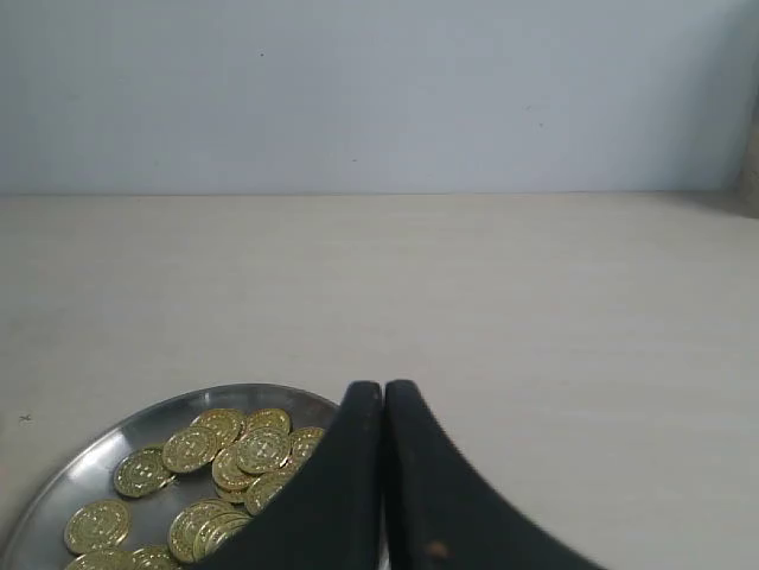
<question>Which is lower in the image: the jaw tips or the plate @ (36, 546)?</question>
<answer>the plate @ (36, 546)</answer>
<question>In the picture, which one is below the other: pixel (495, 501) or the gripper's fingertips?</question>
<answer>pixel (495, 501)</answer>
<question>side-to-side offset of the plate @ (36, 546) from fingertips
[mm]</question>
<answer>177 left</answer>
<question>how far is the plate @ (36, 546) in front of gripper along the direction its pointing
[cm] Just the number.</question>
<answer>13.6</answer>
